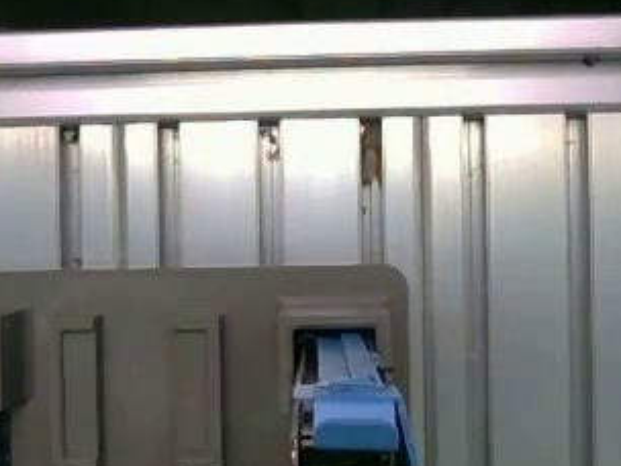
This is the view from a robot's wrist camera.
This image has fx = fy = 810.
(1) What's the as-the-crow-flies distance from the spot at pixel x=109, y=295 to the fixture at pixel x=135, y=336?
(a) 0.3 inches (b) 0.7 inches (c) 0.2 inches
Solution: (b)
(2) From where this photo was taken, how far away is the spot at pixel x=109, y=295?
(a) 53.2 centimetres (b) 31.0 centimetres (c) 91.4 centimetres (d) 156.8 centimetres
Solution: (b)
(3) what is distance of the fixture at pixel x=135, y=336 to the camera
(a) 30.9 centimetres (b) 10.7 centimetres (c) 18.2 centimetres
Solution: (a)
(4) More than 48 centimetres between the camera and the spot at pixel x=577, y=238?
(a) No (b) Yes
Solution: (a)
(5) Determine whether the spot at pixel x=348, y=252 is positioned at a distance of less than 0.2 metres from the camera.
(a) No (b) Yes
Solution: (a)
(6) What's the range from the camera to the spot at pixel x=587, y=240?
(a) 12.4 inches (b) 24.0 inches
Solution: (a)
